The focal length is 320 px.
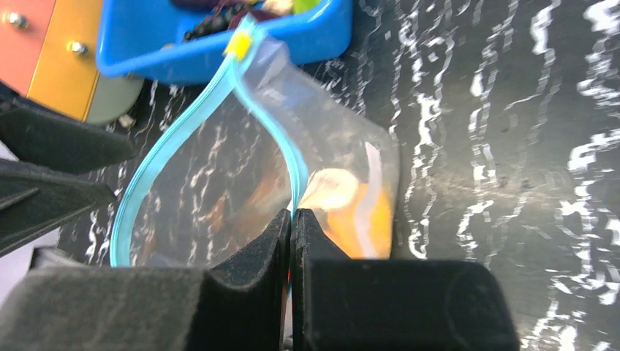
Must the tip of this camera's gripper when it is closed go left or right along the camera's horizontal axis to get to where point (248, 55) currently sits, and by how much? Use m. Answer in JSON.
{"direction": "left", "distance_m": 0.027}

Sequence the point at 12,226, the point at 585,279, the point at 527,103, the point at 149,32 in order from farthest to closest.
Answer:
the point at 149,32, the point at 527,103, the point at 585,279, the point at 12,226

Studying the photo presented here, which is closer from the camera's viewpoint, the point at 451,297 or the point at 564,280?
the point at 451,297

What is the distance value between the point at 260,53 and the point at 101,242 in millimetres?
585

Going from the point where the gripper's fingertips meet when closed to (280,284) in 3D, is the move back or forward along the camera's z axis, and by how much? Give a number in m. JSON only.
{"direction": "back", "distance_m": 0.047}

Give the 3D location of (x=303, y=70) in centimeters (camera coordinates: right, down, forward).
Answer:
(-1.0, -15.7, 46.0)

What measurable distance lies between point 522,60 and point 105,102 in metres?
0.61

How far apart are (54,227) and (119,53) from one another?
407 mm

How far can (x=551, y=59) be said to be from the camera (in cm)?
33.1

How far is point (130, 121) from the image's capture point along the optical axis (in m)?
0.59

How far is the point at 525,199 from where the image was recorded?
1.059ft

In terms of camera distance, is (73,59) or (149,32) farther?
(149,32)

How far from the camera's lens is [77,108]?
0.49 meters

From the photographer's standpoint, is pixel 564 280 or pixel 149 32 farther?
pixel 149 32

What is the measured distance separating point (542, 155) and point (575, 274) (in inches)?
4.65

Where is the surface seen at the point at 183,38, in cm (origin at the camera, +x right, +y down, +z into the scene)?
(-23.1, -25.5, 57.2)

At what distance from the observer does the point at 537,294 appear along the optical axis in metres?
0.31

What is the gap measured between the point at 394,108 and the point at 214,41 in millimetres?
231

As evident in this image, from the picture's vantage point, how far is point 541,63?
0.34 meters

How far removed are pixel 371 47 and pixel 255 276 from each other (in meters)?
0.41

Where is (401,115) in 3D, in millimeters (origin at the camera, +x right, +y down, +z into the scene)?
(112, -78, 390)

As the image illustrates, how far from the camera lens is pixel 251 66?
0.18m

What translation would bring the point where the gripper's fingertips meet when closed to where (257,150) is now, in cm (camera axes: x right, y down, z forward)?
(-7.0, -5.9, 32.1)

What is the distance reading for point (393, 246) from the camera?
14.60 inches

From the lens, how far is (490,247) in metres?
0.33

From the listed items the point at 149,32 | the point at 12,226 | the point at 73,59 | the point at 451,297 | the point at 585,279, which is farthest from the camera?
the point at 149,32

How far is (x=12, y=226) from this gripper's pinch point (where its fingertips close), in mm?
157
